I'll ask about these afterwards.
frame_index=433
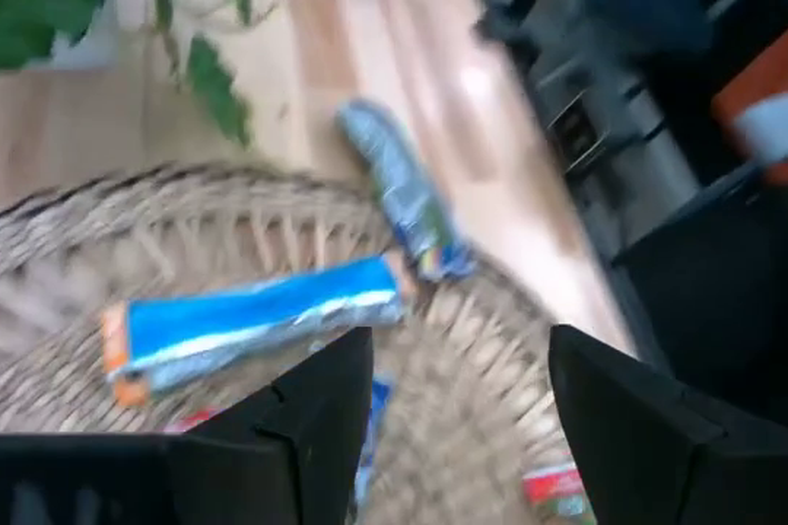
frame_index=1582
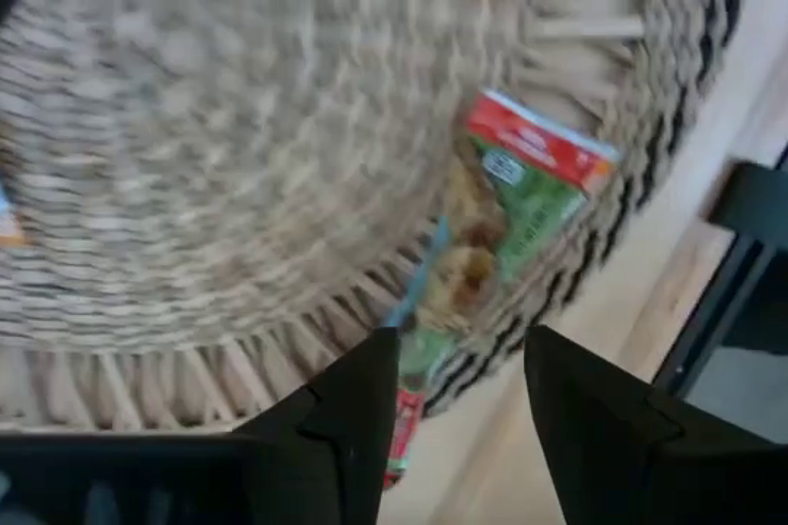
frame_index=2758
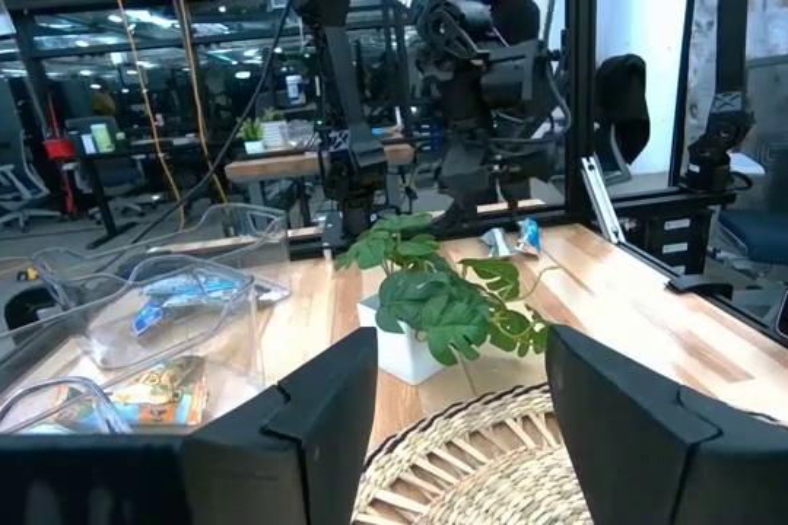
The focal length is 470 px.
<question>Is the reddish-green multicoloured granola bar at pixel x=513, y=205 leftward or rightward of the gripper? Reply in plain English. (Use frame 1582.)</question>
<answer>It's right for the reddish-green multicoloured granola bar at pixel x=513, y=205.</answer>
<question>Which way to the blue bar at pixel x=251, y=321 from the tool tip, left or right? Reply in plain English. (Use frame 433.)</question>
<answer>Left.</answer>
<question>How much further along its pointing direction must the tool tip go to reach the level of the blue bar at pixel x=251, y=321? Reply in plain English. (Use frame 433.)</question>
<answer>Approximately 90 mm.</answer>
